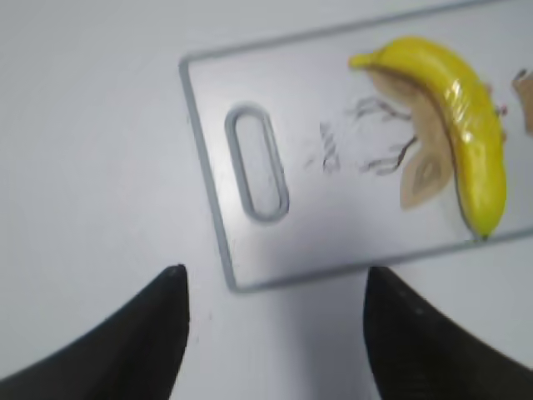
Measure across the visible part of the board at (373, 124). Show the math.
True size ≈ 21.7 cm
Opposite edges: (353, 24), (401, 261)
Size in pixels = √((401 - 353)² + (261 - 24)²) = 242 px
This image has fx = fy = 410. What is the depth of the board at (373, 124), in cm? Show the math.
Depth = focal length · true size / size in pixels = 410 · 21.7 / 242 = 36.8 cm
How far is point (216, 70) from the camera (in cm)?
37.6
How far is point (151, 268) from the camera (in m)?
0.358
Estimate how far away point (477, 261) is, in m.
0.345
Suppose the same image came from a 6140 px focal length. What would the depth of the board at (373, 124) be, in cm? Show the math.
Depth = focal length · true size / size in pixels = 6140 · 21.7 / 242 = 550.6 cm
